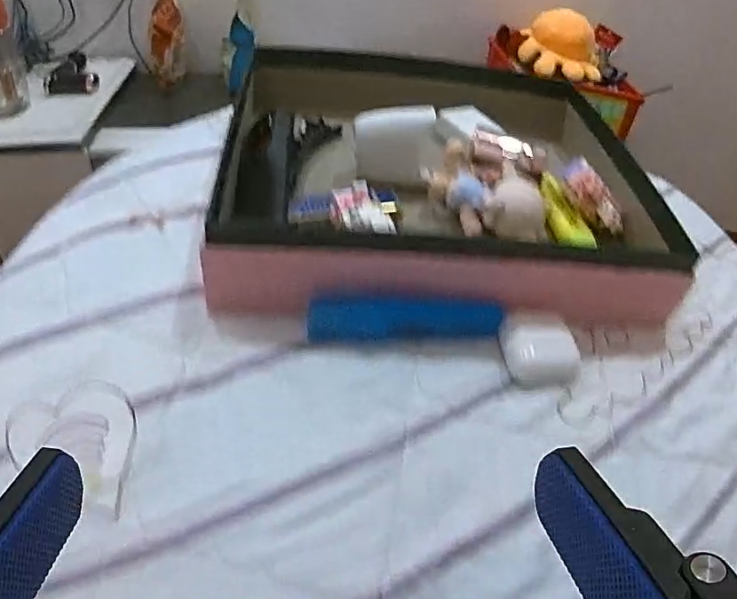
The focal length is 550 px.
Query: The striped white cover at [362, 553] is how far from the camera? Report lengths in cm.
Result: about 21cm
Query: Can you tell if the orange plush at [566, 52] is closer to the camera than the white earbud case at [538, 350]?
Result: no
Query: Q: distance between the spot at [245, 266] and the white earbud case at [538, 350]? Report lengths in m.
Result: about 0.16m
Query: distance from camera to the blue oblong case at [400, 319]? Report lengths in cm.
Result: about 28cm
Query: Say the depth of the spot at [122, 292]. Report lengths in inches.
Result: about 11in
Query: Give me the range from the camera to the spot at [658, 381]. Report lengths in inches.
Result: about 11in
